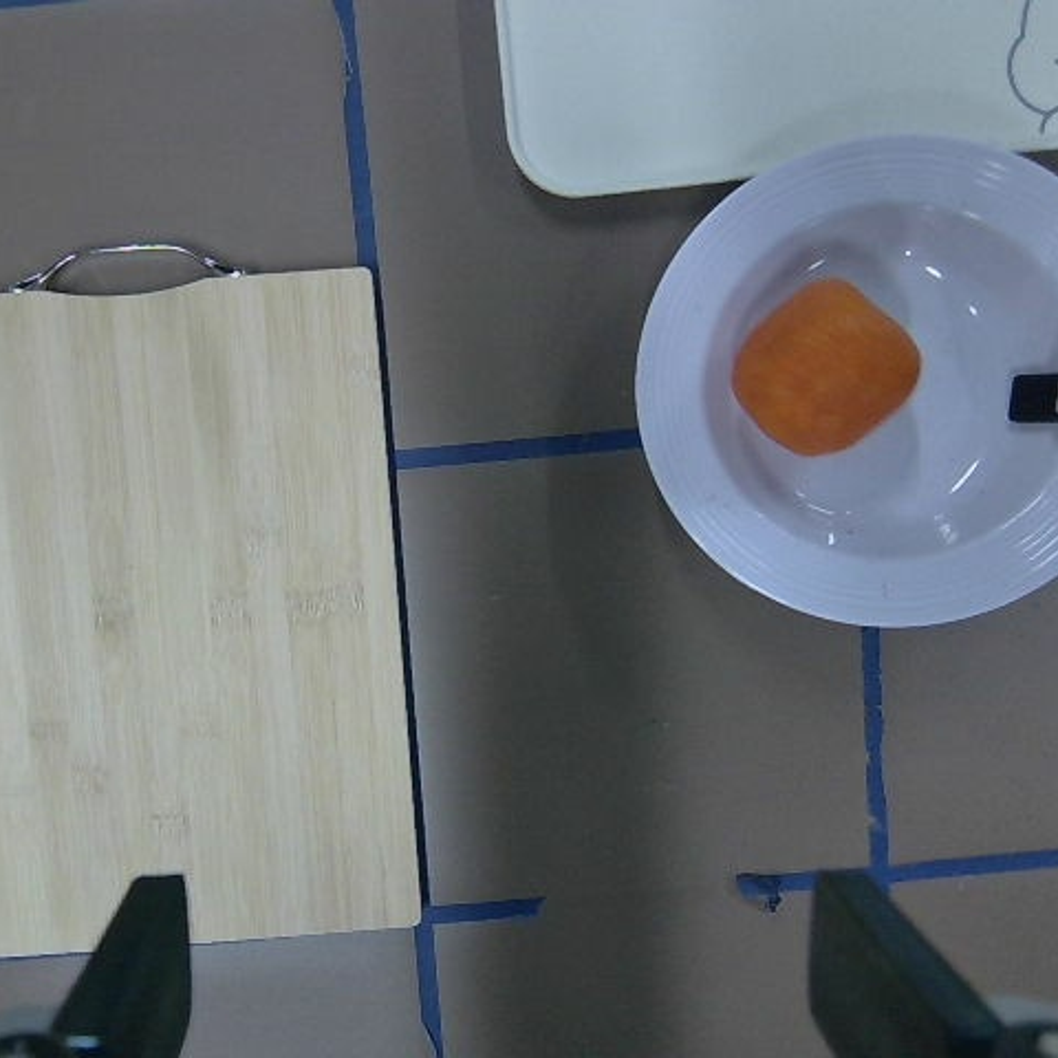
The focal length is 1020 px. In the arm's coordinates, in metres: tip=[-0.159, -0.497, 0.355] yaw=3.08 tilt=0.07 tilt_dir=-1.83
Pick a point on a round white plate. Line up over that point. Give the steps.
Round white plate: at (931, 523)
Spot straight below the gripper: (432, 615)
Offset right in the image ≈ 0.252 m
Offset up in the image ≈ 0.042 m
Image right, in the arm's axes = (cos(yaw), sin(yaw)) = (cos(3.08), sin(3.08)) = (-0.998, 0.062)
Image up, in the arm's axes = (-sin(yaw), cos(yaw)) = (-0.062, -0.998)
Move = offset right * image right + offset up * image up = 0.252 * (-0.998, 0.062) + 0.042 * (-0.062, -0.998) = (-0.254, -0.026) m
Target = tip + move = (-0.159, -0.497) + (-0.254, -0.026) = (-0.413, -0.523) m
Length of the move = sqrt((-0.254)^2 + (-0.026)^2) = 0.255 m
Lined up before moving (within 0.02 m)? 0.255 >= 0.02, so no
